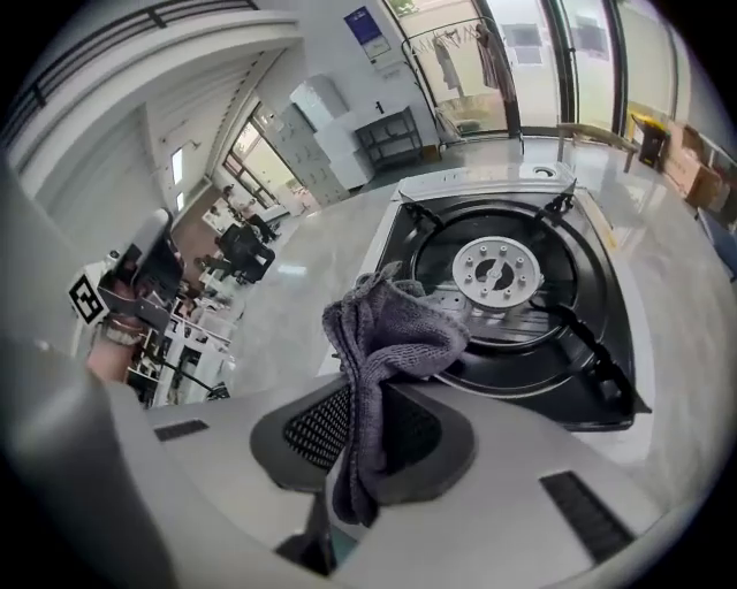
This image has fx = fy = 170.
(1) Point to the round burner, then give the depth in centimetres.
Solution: <494, 272>, 12 cm
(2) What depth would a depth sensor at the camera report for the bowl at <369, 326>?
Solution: This image doesn't seem to have a bowl in it.
